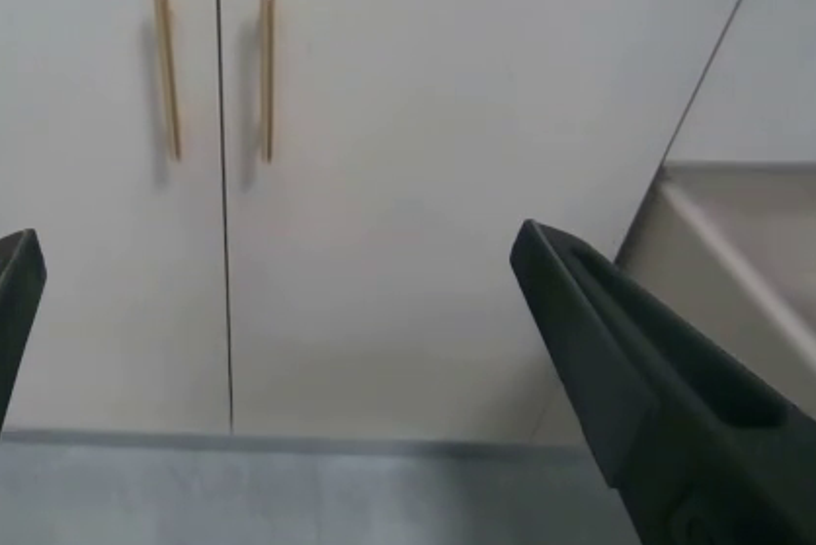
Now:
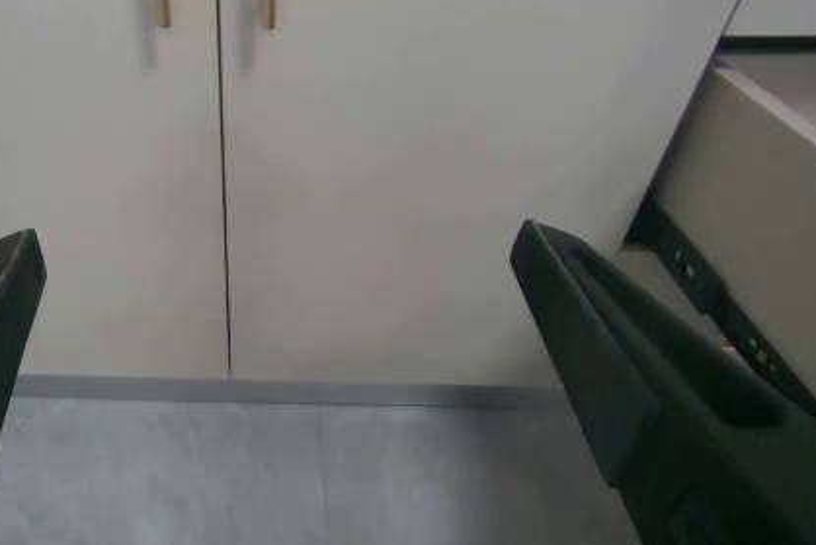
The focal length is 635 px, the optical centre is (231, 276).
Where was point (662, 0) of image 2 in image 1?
[611, 139]
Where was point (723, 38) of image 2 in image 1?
[666, 164]
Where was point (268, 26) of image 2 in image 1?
[267, 159]
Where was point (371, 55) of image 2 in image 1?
[357, 178]
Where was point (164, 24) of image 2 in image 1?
[175, 155]
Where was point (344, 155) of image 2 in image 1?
[334, 255]
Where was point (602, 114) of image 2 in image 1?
[562, 225]
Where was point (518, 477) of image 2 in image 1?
[496, 526]
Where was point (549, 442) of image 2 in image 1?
[526, 492]
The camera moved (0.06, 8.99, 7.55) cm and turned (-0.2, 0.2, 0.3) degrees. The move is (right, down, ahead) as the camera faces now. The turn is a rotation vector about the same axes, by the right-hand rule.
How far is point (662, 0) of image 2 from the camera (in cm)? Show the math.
In image 1: (611, 139)
Lens distortion: too large to triangulate
Depth ≈ 49.3 cm
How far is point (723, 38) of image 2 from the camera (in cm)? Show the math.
In image 1: (666, 164)
Lens distortion: too large to triangulate
Depth ≈ 52.4 cm
